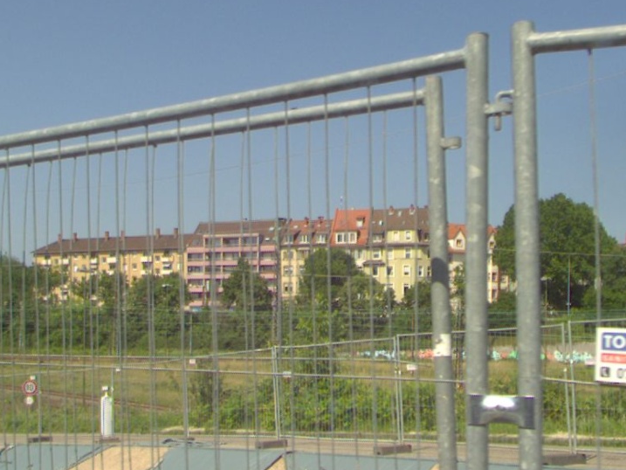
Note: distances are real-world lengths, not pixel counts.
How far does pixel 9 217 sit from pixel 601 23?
5.10 feet

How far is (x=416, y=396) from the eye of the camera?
820 inches

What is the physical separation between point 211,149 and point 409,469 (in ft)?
38.0

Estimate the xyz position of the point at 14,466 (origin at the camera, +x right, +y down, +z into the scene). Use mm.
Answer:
(-7674, 5717, 21323)

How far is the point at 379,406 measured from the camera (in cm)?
2195

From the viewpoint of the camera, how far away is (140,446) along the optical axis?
19.2 meters

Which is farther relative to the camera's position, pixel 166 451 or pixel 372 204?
pixel 166 451

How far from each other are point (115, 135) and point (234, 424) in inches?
959

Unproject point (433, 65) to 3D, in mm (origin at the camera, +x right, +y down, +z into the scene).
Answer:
(239, -323, 1760)

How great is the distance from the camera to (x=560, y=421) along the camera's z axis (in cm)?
1857

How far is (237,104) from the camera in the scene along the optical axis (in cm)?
194

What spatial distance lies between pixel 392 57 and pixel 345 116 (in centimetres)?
49

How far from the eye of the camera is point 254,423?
82.6ft

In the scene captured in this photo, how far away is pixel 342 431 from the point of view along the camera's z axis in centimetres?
2221

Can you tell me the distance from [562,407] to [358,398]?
539 cm

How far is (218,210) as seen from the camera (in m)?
1.93

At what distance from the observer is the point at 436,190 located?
1.92 m

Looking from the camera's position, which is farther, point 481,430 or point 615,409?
point 481,430

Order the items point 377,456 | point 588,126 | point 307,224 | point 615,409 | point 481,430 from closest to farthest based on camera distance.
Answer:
point 588,126
point 307,224
point 377,456
point 615,409
point 481,430

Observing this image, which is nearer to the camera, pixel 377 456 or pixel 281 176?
pixel 281 176

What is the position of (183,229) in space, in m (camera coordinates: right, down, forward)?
(-0.35, -0.01, 2.28)

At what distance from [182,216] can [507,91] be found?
930 mm

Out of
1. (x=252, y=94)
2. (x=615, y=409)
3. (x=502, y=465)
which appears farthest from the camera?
(x=615, y=409)
